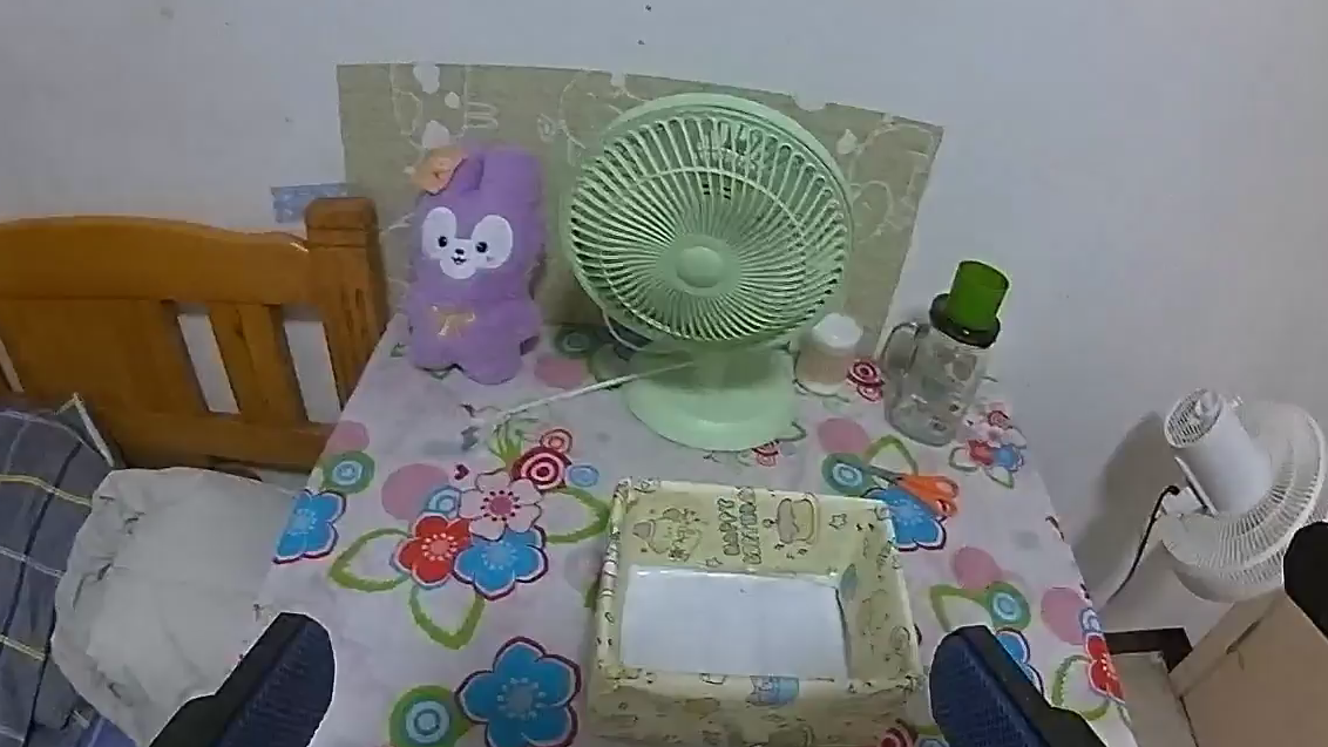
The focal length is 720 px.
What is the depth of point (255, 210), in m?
0.715
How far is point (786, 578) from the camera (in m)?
0.547
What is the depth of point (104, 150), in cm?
65.1
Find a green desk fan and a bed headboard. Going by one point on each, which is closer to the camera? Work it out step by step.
Green desk fan: at (706, 221), depth: about 47.6 cm
Bed headboard: at (80, 300), depth: about 75.1 cm
Compare the depths: 47.6 < 75.1
Closer: green desk fan
